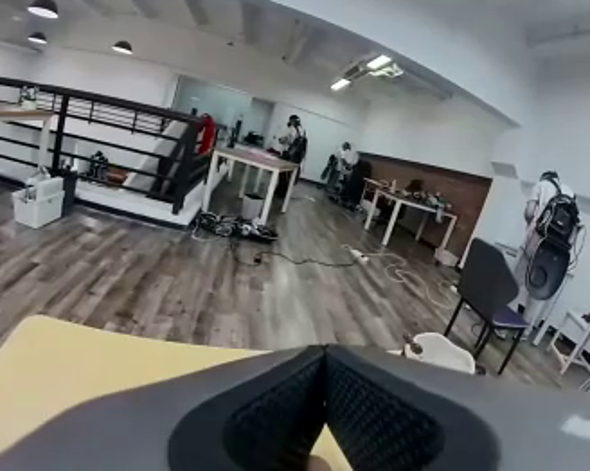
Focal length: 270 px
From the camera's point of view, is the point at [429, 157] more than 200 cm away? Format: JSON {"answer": true}
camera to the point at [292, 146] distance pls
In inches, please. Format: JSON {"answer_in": 185.1}
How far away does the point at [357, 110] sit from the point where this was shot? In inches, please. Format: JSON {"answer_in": 205.3}
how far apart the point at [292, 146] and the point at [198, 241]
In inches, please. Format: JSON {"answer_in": 118.2}
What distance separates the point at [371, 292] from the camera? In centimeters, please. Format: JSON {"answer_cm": 233.6}
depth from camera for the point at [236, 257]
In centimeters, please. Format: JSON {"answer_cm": 223.1}
